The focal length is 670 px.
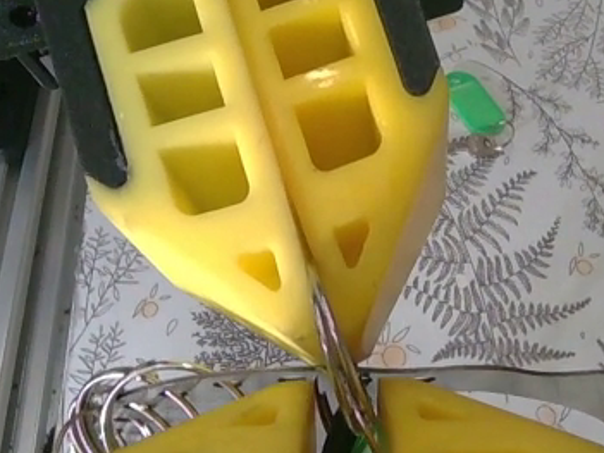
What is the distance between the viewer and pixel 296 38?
0.092 meters

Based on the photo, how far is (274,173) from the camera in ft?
0.291

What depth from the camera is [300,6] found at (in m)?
0.090

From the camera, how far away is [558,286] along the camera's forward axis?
0.308 m

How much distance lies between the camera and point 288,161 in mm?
90

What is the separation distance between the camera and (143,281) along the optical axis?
0.329 meters

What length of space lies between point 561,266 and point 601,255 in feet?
0.066

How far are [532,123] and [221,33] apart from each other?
0.987 ft

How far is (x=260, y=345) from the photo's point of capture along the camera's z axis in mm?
308

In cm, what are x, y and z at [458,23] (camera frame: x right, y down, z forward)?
(9.7, -12.5, 40.0)

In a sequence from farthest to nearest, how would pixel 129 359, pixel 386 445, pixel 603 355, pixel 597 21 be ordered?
1. pixel 597 21
2. pixel 129 359
3. pixel 603 355
4. pixel 386 445

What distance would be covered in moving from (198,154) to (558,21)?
36.6 centimetres

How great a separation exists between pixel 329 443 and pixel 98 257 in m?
0.266

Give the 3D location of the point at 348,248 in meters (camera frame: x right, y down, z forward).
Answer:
(0.006, 0.003, 0.090)

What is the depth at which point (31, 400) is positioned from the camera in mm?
315

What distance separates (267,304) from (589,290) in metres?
0.257

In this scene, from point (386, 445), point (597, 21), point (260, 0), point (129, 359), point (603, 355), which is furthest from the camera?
point (597, 21)

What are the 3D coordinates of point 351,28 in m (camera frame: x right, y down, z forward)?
(0.007, -0.027, 0.090)

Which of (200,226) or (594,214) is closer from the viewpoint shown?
(200,226)

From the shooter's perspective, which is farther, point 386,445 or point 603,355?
point 603,355

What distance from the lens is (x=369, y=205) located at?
0.089m

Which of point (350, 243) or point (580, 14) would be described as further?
point (580, 14)
